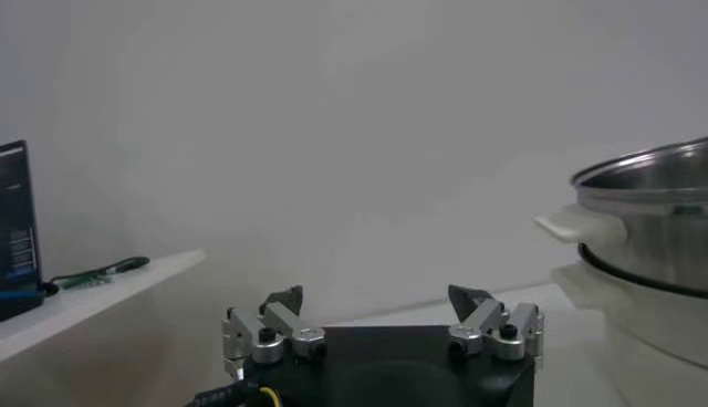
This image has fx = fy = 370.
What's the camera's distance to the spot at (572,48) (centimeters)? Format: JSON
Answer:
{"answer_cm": 58.3}
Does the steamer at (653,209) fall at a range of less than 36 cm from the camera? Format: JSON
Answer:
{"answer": true}
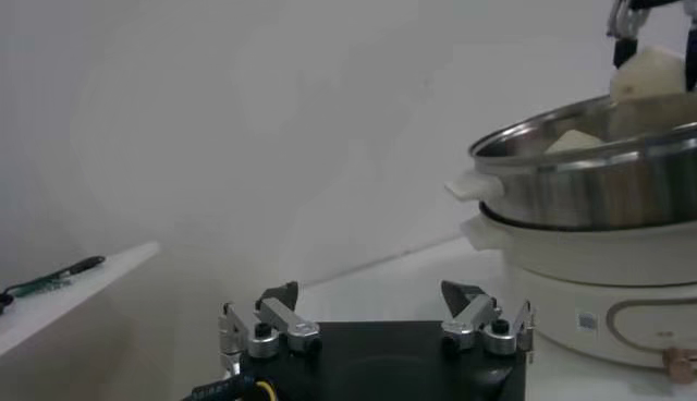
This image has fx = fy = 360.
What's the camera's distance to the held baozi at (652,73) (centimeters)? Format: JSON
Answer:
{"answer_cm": 39.6}
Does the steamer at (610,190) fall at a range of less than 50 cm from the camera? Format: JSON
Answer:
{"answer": true}
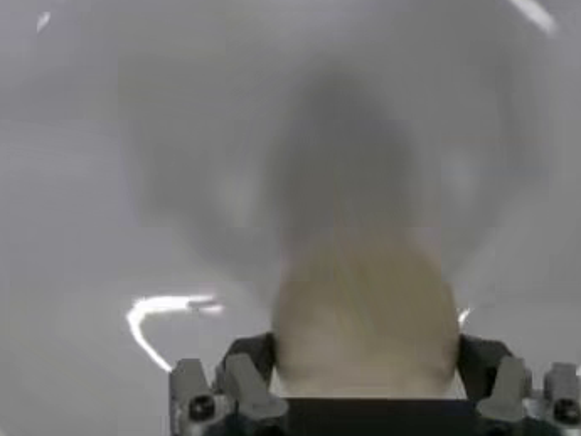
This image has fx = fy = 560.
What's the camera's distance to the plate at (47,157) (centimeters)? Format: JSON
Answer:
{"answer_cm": 25.4}
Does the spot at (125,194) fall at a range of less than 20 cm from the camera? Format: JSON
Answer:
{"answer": false}
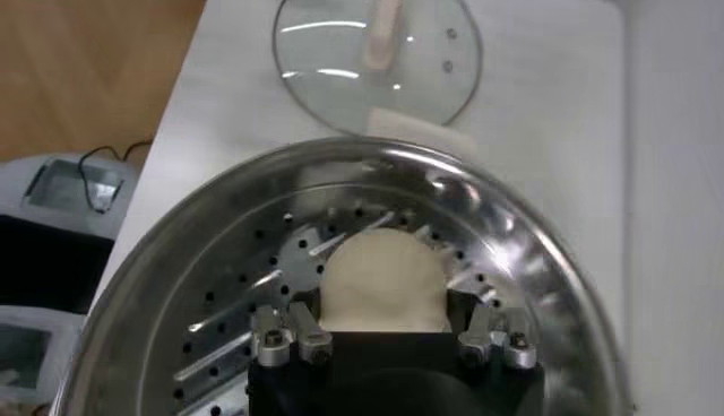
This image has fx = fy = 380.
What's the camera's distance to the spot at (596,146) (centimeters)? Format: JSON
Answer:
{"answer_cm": 50.7}
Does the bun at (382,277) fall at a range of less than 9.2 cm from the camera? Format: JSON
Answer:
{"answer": false}
